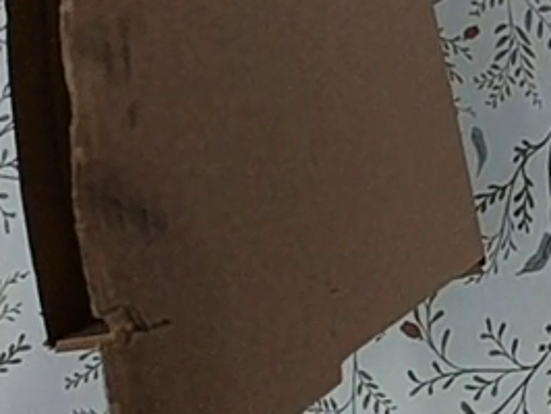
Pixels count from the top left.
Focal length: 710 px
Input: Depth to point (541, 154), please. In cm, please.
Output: ~35.2 centimeters
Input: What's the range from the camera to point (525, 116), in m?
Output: ~0.352 meters
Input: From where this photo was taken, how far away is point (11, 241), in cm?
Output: ~33.8 centimeters
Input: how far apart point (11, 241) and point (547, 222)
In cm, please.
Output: ~27.4 centimeters
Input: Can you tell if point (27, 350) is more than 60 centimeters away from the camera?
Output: no
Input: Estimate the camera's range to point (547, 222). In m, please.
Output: ~0.349 meters
